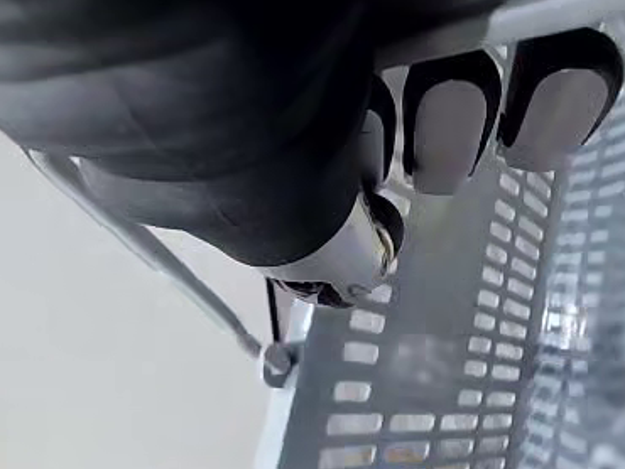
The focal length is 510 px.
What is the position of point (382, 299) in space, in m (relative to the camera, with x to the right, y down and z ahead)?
(0.030, 0.028, 0.218)

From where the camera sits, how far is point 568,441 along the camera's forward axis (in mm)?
273

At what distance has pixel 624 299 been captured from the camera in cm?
26.7

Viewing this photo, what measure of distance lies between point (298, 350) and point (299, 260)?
0.350 ft

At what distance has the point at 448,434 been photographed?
0.25 metres

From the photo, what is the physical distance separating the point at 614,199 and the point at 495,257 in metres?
0.08

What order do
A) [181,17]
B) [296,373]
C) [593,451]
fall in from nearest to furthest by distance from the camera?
[181,17], [296,373], [593,451]

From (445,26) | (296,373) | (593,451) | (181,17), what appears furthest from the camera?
(593,451)

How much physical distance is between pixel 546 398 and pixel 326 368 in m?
0.16

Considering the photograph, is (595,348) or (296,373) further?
(595,348)

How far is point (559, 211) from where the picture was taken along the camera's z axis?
301 mm

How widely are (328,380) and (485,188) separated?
12.9cm

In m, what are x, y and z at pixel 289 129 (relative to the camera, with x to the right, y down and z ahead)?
(-0.003, -0.013, 0.062)

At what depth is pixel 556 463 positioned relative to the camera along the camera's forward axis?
0.902ft

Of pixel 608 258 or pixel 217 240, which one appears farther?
pixel 608 258

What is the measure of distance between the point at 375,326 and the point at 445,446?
0.09 metres

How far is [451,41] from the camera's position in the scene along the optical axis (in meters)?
0.07

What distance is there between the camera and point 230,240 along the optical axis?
8.0 cm

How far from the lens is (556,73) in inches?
3.30

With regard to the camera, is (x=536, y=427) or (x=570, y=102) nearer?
(x=570, y=102)

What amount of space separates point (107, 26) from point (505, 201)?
25.6cm

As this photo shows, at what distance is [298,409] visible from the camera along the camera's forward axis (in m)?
0.19

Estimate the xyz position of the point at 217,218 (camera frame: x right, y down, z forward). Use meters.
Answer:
(-0.013, -0.002, 0.073)
